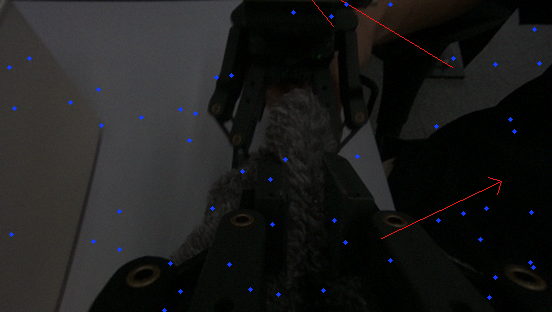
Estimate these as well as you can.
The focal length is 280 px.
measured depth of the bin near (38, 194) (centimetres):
20.2
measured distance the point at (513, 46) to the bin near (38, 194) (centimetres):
194.1
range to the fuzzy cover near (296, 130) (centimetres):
9.6
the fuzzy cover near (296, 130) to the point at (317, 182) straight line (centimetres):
1.9
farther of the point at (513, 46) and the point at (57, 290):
point at (513, 46)
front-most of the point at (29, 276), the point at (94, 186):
point at (29, 276)
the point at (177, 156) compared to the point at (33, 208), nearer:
point at (33, 208)
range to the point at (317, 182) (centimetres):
9.4
